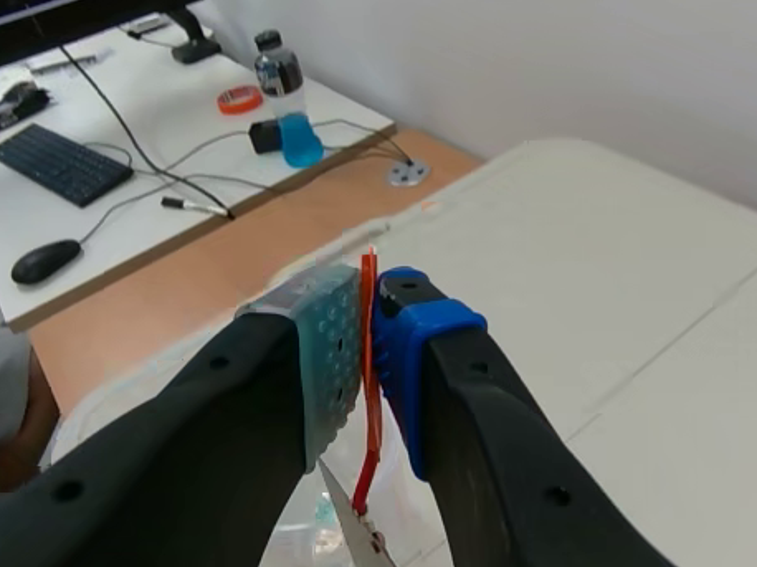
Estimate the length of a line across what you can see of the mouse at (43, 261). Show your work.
True span ≈ 10.2 cm
Edges: (15, 280), (74, 241)
Apparent span = sqrt((74 - 15)^2 + (280 - 241)^2) = 71 px
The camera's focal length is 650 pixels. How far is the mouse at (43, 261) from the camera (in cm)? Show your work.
Distance from the camera = focal length * true span / apparent span = 650 * 10.2 / 71 = 93.4 cm
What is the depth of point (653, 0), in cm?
66.3
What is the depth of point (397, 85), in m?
1.148
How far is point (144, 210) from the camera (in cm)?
108.9
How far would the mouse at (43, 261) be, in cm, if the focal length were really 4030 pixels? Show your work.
Distance from the camera = focal length * true span / apparent span = 4030 * 10.2 / 71 = 579.0 cm
